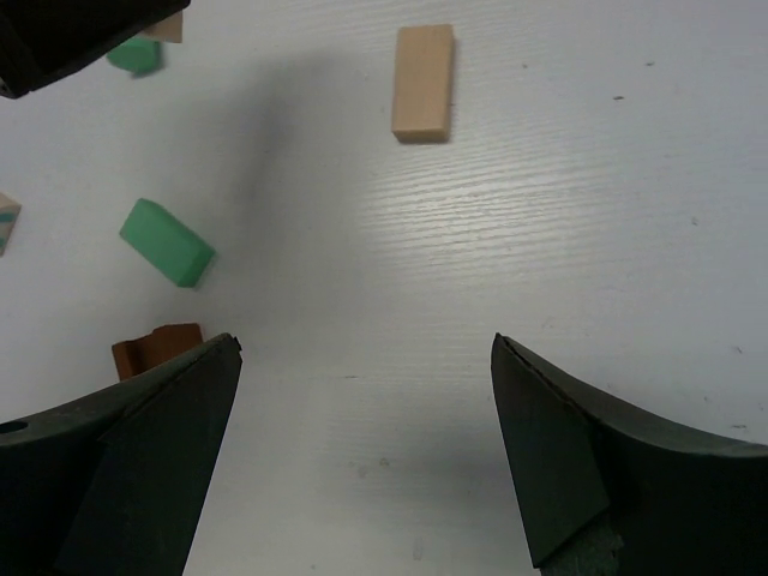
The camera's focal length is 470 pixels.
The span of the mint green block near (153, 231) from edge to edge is 3cm.
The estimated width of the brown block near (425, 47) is 3cm.
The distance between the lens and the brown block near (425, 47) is 25cm.
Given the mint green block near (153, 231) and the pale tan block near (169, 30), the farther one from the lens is the mint green block.
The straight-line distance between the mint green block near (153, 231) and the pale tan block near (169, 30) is 13cm.
